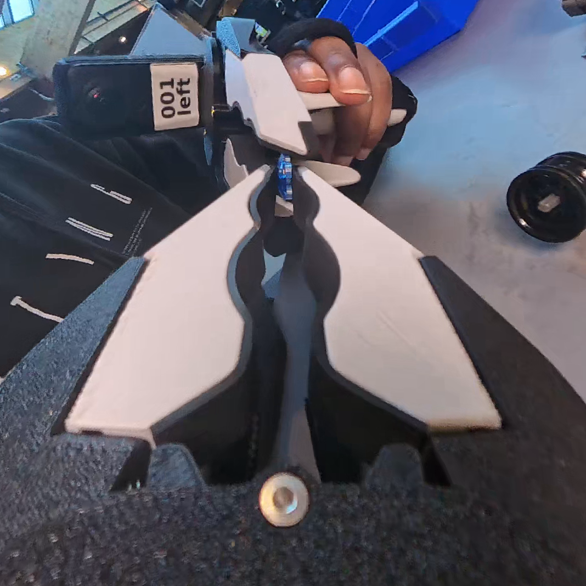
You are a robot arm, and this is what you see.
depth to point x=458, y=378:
7.4 cm.
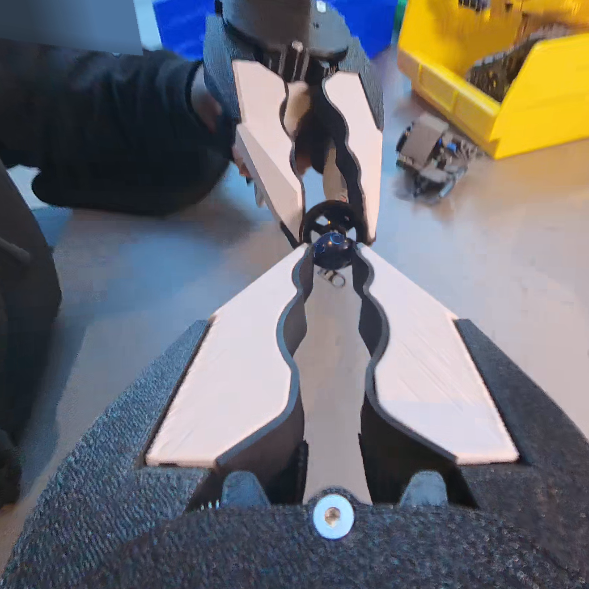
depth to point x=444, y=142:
30.2 cm.
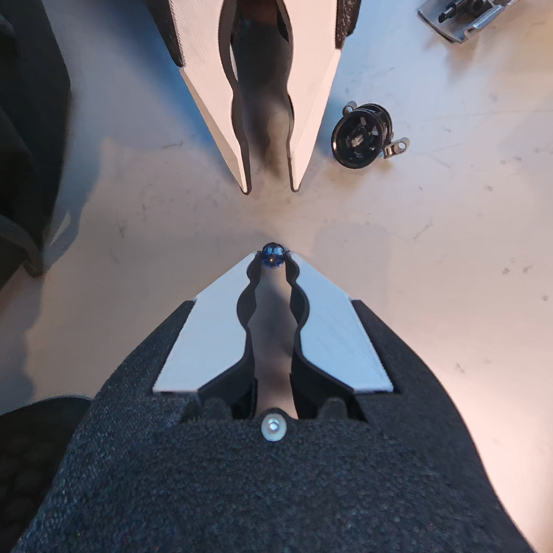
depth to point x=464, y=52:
16.1 cm.
